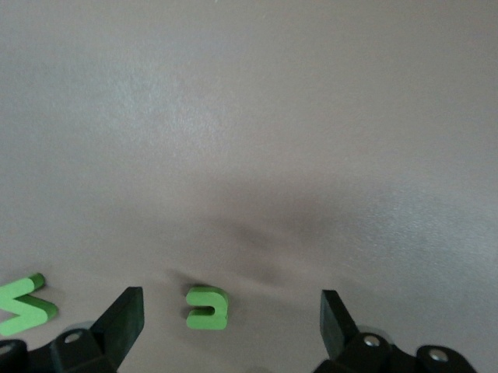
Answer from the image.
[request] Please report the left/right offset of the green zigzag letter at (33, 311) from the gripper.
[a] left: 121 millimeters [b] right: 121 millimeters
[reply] a
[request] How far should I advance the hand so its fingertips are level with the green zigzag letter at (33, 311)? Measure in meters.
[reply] 0.014 meters
